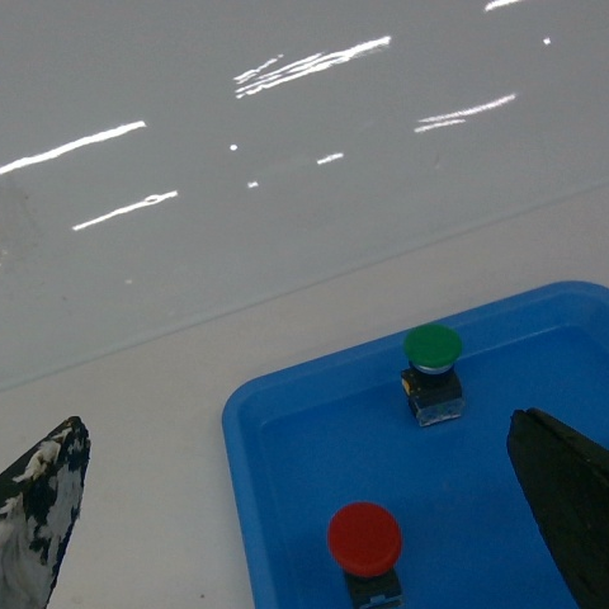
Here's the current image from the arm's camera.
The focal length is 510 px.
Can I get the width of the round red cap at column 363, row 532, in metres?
0.037 metres
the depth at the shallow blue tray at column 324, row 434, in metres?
0.397 metres
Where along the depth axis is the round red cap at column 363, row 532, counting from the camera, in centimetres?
26.3 centimetres
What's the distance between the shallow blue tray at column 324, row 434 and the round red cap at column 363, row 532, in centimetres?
13.6 centimetres
